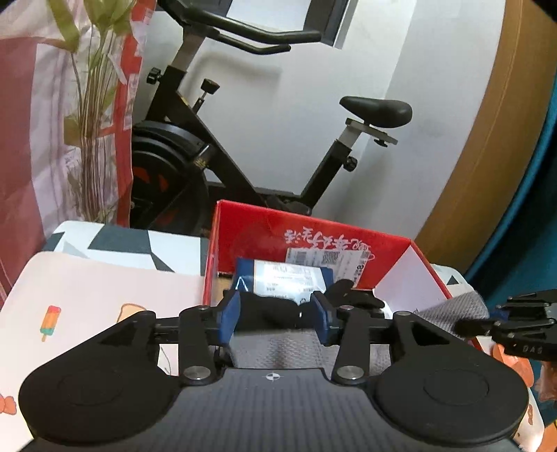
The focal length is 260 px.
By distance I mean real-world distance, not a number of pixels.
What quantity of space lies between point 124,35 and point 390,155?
0.975m

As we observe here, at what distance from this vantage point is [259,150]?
106.2 cm

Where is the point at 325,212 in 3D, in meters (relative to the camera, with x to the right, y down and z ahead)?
(0.263, -0.112, 1.307)

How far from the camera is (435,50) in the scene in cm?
64.5

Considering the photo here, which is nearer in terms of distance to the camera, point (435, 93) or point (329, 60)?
point (435, 93)

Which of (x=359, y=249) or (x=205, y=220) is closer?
(x=359, y=249)

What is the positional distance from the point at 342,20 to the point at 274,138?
633mm

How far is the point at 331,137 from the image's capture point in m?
1.068

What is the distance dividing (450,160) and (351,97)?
370 mm

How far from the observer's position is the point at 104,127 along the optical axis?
0.431 m

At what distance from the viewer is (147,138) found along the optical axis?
0.693 meters

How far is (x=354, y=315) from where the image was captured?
0.333ft

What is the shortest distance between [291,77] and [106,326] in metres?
1.023

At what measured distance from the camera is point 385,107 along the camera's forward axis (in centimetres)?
68.4

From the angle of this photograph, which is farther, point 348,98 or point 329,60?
point 329,60

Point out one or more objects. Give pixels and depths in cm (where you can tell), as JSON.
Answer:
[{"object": "pink mat", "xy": [87, 296], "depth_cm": 27.4}, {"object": "potted plant", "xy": [94, 115], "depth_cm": 37.4}, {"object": "black exercise bike", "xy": [216, 152], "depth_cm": 77.7}, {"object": "pink curtain", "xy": [21, 139]}, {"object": "red cardboard box", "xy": [265, 229], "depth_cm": 33.5}, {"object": "blue-and-white packet", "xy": [285, 278], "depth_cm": 32.1}]

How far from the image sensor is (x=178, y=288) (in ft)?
1.124

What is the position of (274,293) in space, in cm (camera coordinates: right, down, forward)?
(0.1, 7.1, 30.9)
